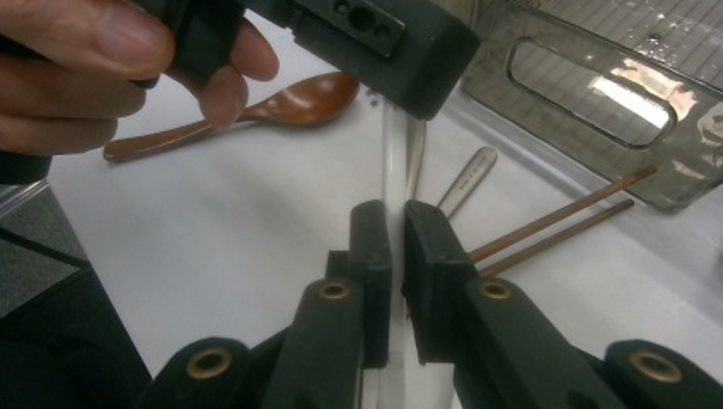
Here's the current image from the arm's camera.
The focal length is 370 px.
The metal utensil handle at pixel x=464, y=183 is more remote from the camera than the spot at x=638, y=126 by 0.042 m.
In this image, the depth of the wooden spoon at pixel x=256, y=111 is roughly 0.253 m.
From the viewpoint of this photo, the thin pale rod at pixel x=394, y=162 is 0.083 m away.
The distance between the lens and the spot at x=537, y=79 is 0.203 m.
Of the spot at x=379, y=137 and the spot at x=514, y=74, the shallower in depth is the spot at x=514, y=74.
